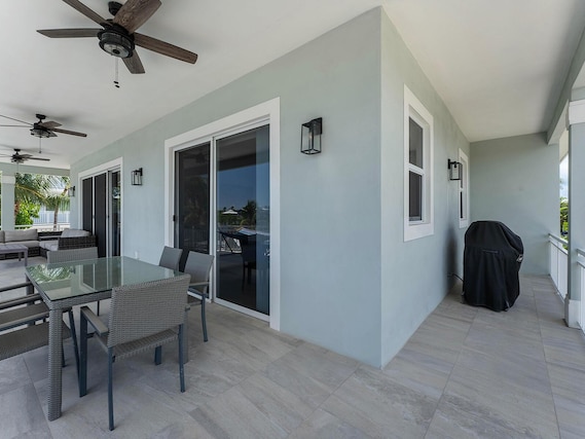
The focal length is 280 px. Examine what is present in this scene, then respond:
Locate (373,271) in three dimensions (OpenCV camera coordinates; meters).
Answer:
(0.65, 0.42, 2.23)

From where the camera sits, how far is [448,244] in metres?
4.38

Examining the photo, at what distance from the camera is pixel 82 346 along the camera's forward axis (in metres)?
1.83

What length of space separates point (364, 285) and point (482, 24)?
8.18ft

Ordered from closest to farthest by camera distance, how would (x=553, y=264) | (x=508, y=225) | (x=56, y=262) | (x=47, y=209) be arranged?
(x=56, y=262) < (x=553, y=264) < (x=508, y=225) < (x=47, y=209)

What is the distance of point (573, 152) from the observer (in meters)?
3.03

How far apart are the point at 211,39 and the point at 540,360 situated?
4112mm

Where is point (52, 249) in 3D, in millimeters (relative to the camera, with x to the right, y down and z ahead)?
(-5557, 693, 6324)

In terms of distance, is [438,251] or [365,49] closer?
[365,49]

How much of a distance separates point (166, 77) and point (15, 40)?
1.33 m

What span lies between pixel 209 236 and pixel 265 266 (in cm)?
115

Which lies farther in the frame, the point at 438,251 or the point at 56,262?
the point at 438,251

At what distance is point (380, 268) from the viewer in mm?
2197

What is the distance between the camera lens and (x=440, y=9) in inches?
88.5

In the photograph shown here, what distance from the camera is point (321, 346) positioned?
2539 mm

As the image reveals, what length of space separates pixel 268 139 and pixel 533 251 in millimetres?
5871

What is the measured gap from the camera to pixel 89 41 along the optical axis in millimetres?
2640

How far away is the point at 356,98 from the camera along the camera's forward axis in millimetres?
2306

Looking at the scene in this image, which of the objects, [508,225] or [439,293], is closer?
[439,293]

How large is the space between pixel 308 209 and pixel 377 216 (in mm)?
679

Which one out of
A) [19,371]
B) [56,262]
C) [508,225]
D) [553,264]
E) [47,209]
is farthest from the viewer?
[47,209]

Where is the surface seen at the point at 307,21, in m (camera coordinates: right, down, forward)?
(0.13, -1.69, 2.36)

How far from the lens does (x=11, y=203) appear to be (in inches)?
339
